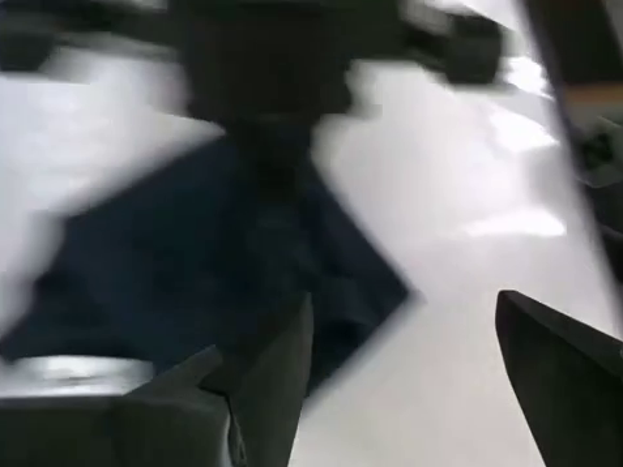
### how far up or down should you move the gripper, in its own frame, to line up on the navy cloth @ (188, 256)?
Move the gripper 0.040 m down.

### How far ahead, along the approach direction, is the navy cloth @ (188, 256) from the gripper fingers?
0.136 m from the fingertips.

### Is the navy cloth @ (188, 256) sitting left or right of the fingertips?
The navy cloth @ (188, 256)? left.

